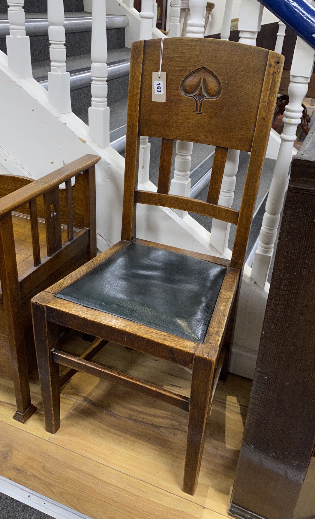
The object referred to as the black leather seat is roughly 0.42 metres long.
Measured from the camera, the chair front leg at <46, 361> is 1.50 metres away.
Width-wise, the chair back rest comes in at 0.47 metres.
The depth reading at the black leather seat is 1.45 metres.
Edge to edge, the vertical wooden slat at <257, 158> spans 0.03 metres.
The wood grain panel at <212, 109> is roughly 0.32 metres across.
